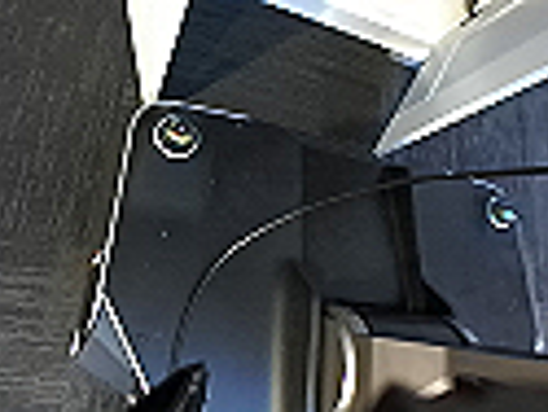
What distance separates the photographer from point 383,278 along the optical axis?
56.6cm

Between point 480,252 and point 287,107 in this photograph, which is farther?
point 287,107

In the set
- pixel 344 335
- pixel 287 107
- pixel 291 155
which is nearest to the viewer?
pixel 344 335

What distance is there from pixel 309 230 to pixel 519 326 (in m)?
0.367

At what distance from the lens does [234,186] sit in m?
0.484

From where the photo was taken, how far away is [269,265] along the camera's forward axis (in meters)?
0.468

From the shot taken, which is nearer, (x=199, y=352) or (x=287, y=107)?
(x=199, y=352)

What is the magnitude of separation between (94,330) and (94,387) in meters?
0.297

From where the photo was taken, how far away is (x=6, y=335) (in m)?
0.575

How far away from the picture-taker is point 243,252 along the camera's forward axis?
18.13 inches

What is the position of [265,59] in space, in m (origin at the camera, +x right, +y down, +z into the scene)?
(-0.020, -0.324, 0.876)

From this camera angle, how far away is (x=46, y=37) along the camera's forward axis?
68.8cm

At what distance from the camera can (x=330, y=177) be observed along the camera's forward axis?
0.606m

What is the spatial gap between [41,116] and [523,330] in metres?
0.857

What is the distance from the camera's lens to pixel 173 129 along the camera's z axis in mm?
461

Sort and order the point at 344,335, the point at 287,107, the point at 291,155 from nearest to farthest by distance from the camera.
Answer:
the point at 344,335
the point at 291,155
the point at 287,107

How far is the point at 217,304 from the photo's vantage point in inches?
16.77

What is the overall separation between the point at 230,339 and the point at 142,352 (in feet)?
0.300

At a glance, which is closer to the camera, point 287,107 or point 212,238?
point 212,238

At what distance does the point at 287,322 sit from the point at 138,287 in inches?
6.61

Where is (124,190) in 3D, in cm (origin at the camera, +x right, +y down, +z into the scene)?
(-16.3, -1.7, 42.5)

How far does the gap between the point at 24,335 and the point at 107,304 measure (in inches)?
12.43

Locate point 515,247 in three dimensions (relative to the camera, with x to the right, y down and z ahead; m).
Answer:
(0.400, 0.070, 0.666)
